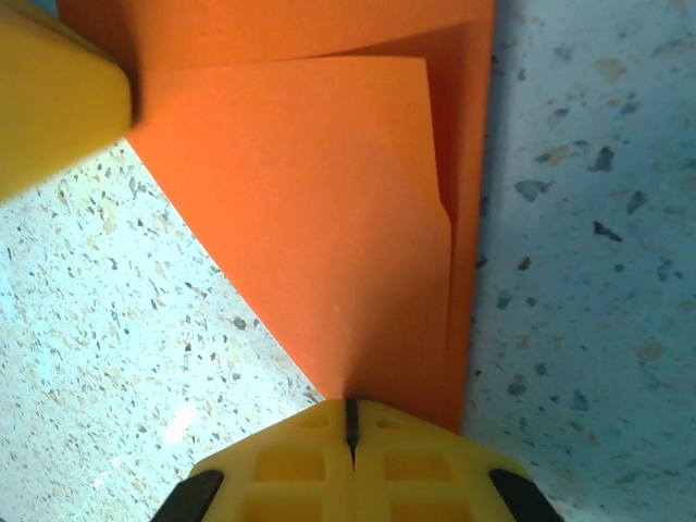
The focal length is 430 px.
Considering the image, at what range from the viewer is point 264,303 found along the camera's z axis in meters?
0.10

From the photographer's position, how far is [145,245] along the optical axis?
0.11 m

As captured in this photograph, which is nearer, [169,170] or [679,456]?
[679,456]

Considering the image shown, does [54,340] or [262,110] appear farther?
[54,340]

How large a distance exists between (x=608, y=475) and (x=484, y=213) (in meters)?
0.05

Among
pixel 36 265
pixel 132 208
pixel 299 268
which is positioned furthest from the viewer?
pixel 36 265

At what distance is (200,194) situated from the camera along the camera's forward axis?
94 millimetres

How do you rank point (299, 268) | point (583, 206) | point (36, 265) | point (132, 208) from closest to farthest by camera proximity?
point (583, 206) → point (299, 268) → point (132, 208) → point (36, 265)

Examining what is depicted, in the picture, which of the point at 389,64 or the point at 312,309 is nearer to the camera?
the point at 389,64

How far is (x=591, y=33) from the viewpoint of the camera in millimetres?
54

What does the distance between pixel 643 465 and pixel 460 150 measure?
2.31 inches

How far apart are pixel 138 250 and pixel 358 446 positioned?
0.08 meters

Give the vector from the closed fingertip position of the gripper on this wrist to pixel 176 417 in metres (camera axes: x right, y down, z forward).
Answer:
(-0.054, 0.012, 0.036)

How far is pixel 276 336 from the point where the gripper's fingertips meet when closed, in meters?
0.03

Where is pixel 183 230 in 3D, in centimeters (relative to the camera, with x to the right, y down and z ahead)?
(-4.0, -0.8, 10.2)

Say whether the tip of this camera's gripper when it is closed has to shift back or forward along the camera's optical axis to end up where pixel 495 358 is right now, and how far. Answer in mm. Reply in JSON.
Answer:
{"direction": "back", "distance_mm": 19}

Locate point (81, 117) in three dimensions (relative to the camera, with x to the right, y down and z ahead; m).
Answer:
(-0.051, -0.028, 0.081)

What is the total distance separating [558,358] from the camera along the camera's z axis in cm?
6.9

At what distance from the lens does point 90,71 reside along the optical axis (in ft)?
0.26

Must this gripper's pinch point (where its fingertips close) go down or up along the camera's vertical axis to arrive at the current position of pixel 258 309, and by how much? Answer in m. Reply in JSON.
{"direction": "up", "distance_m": 0.025}

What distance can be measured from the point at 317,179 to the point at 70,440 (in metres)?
0.17

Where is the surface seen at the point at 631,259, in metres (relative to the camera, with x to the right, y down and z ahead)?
(0.040, -0.001, 0.060)

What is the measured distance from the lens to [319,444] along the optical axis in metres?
0.07

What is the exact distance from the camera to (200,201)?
0.10 meters

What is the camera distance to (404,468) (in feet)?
0.23

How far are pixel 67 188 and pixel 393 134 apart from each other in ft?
0.33

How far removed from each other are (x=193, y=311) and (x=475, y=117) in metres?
0.08
